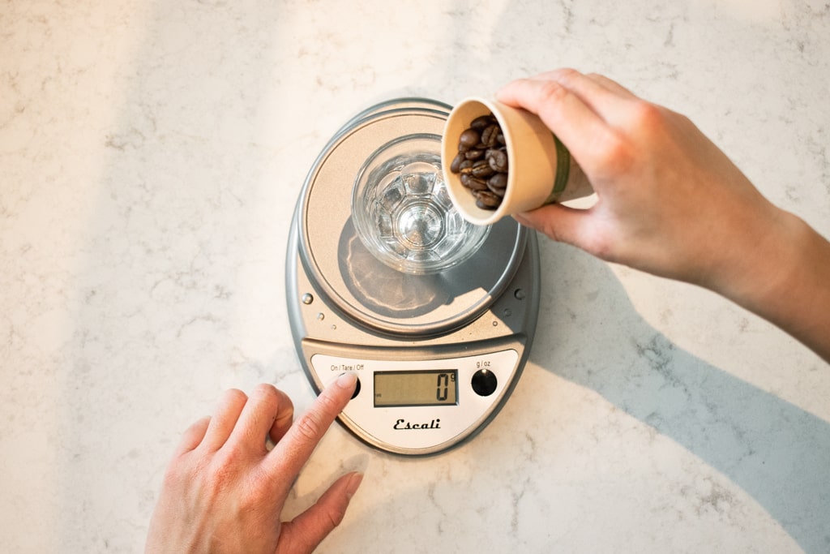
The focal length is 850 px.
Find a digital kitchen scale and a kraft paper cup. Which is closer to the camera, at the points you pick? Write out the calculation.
Digital kitchen scale: pixel (405, 315), depth ≈ 50.2 cm
Kraft paper cup: pixel (524, 162), depth ≈ 38.2 cm
Compare the depths: 38.2 < 50.2
Answer: kraft paper cup
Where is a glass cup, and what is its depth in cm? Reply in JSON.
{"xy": [411, 208], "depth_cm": 53.8}
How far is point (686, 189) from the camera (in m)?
0.390
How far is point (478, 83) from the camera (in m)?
0.577
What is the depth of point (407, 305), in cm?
50.4
